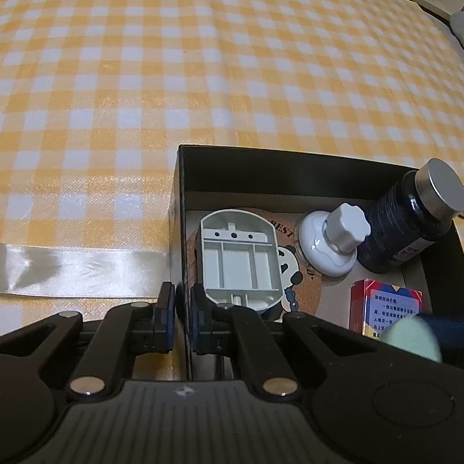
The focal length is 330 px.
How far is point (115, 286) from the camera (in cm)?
19.3
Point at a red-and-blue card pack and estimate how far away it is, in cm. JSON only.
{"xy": [386, 311], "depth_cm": 18.9}
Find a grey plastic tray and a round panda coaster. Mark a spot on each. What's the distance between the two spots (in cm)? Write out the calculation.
Grey plastic tray: pixel (239, 252), depth ≈ 19.7 cm
Round panda coaster: pixel (294, 272), depth ≈ 21.1 cm
Gap in the image plane ≈ 4.4 cm
Depth gap = 21.1 - 19.7 = 1.4 cm
Distance = √(gap in the image plane² + depth gap²) = √(4.4² + 1.4²) = 4.6 cm
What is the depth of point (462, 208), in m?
0.149
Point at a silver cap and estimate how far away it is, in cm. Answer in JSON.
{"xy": [442, 188], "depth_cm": 15.4}
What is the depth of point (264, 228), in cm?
19.9
